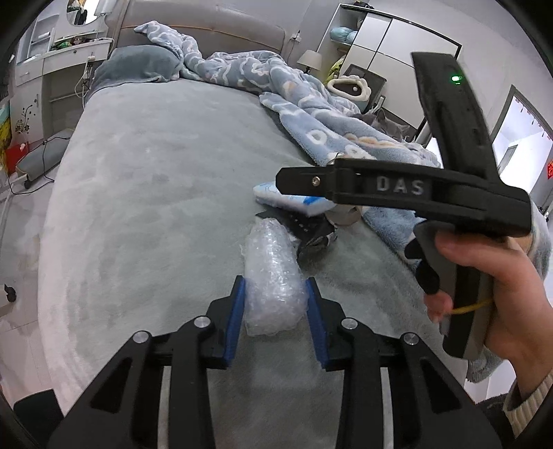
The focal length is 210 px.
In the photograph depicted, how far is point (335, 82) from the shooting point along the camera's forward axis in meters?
1.57

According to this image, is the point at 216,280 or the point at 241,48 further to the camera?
the point at 241,48

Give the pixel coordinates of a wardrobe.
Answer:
(387,45)

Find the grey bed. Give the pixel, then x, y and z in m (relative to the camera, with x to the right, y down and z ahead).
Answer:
[156,180], at (-0.125, -0.051, 0.195)

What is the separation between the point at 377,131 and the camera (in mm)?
352

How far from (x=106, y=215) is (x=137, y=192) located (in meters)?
0.04

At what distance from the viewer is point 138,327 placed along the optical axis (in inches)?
3.84

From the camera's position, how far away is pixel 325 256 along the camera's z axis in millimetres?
195

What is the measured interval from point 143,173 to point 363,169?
21.8 cm

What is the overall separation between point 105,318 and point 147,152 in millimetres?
215

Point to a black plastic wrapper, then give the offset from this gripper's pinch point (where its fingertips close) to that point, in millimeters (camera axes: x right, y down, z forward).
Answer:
(308, 226), offset (30, -37, 58)

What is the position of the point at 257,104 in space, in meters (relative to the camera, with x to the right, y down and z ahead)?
(-0.056, -0.399, 0.598)

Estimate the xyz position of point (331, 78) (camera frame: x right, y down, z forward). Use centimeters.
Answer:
(66.3, -177.5, 198.1)

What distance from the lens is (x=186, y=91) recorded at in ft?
1.70

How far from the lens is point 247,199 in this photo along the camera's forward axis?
0.718 feet

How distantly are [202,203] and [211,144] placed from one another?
14.4 cm

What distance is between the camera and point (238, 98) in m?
0.59

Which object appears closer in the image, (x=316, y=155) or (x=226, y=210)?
(x=226, y=210)

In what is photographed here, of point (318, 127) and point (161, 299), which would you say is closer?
point (161, 299)

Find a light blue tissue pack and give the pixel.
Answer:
(294,200)

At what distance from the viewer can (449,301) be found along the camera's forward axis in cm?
10.3
